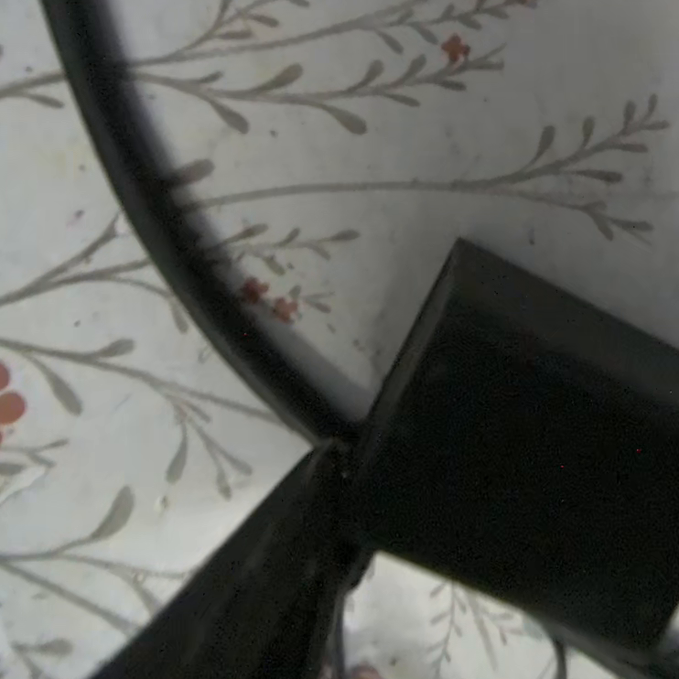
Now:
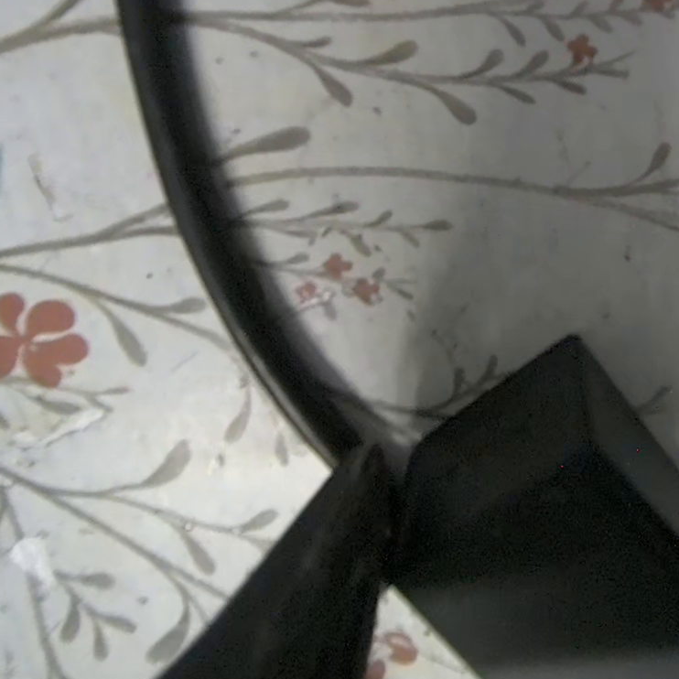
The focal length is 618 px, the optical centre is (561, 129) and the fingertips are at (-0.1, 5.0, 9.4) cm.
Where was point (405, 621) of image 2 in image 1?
[371, 652]
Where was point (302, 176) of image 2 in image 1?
[211, 205]
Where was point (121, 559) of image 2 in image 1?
[77, 621]
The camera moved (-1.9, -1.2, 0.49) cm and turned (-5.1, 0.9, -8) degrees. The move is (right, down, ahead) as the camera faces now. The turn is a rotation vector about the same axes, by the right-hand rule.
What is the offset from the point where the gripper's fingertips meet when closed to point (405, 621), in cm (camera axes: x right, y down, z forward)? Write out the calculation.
Match in image 1: (371, 652)
Lens distortion: small
With the camera's turn undone = (371, 652) rotated by (5.1, -0.9, 8) degrees = (310, 537)
Disparity in x = 310 − 405 = -95 px
Pixels from centre = 310 − 561 = -251 px
Depth = (focal length × move right − pixels from centre × move ahead) ÷ disparity = (618 × (-1.9) − (-251) × 0.49) ÷ (-95) = (-1174.2 − (-122.99)) ÷ (-95) = -1051.21 ÷ (-95) = 11.1 cm
Right of the camera ≈ -2.8 cm
Down from the camera ≈ 8.3 cm
From the fingertips = (right, down, depth) − fingertips = (-2.8, 8.3, 11.1) − (-0.1, 5.0, 9.4) = (-2.7, 3.3, 1.7) cm
Would closing now pinch that exact spot? no
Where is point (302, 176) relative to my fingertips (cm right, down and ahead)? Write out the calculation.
Match in image 1: (211, 205)
Lens distortion: small
With the camera's turn undone = (211, 205) rotated by (5.1, -0.9, 8) degrees = (196, 100)
Disparity in x = 196 − 302 = -106 px
Pixels from centre = 196 − 561 = -365 px
Depth = (focal length × move right − pixels from centre × move ahead) ÷ disparity = (618 × (-1.9) − (-365) × 0.49) ÷ (-106) = (-1174.2 − (-178.85)) ÷ (-106) = -995.35 ÷ (-106) = 9.4 cm
Right of the camera = (x − centre x) × depth ÷ focal length = (302 − 561) × 9.4 ÷ 618 = -3.9 cm
Down from the camera = (y − centre y) × depth ÷ focal length = (176 − 129) × 9.4 ÷ 618 = 0.7 cm
From the fingertips = (right, down, depth) − fingertips = (-3.9, 0.7, 9.4) − (-0.1, 5.0, 9.4) = (-3.8, -4.3, 0.0) cm
Would closing now pinch that exact spot? no
